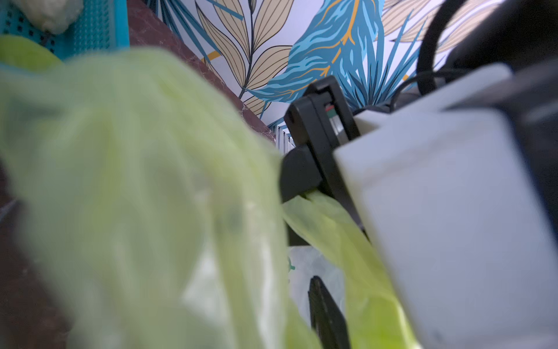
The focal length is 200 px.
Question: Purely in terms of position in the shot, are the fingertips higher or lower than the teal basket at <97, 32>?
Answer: lower

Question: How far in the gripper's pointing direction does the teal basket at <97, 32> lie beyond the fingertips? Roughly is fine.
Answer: 24 cm

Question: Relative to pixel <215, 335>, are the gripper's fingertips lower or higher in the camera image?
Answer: higher

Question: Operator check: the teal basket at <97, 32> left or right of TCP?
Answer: left

